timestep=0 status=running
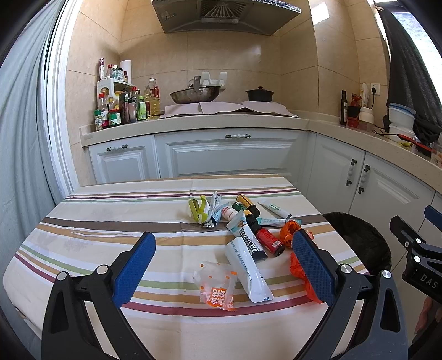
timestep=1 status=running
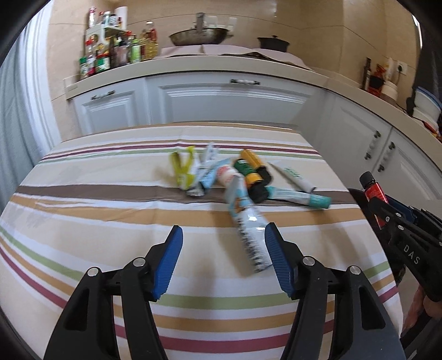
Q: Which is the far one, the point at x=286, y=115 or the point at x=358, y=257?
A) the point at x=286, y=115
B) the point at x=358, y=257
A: A
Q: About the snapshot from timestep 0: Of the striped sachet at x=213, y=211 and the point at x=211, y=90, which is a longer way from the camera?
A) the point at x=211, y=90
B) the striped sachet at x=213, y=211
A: A
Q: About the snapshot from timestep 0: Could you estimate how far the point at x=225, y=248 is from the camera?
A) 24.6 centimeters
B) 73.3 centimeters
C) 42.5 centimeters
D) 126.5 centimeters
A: A
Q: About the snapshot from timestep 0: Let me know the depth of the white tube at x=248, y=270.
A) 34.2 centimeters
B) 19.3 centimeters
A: B
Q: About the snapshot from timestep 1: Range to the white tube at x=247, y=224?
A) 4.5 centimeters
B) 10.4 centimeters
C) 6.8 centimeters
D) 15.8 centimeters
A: D
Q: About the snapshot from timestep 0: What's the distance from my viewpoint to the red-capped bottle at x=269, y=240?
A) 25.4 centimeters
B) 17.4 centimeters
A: A
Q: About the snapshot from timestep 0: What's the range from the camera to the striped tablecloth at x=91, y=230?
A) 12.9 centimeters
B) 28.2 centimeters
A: B
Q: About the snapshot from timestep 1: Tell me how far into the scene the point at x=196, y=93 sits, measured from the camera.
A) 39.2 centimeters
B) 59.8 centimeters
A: B
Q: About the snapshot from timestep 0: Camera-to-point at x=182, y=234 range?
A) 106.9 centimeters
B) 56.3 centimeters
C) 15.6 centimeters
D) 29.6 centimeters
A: D
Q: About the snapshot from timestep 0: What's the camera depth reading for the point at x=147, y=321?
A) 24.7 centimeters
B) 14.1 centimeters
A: B
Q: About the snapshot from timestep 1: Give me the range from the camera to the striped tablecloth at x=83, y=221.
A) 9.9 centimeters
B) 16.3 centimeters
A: B
